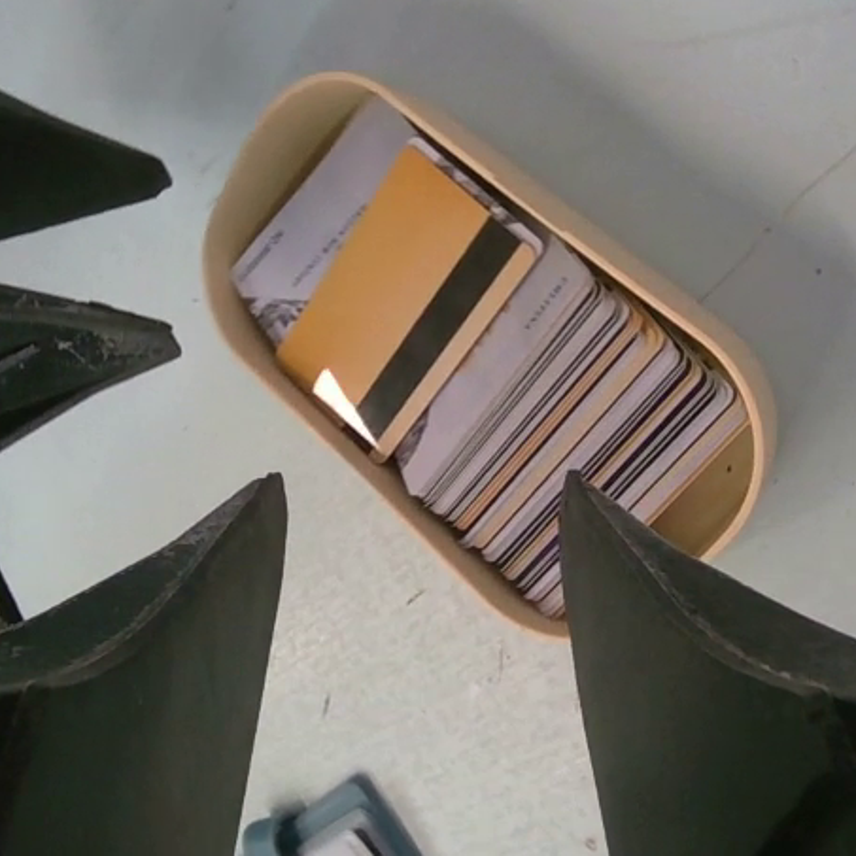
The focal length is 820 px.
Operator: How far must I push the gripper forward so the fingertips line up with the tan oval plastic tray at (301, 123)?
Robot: 15.2 cm.
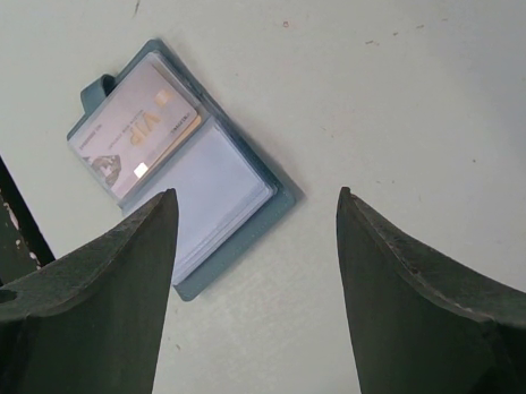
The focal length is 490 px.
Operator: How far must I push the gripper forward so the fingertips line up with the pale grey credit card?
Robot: 14.8 cm.
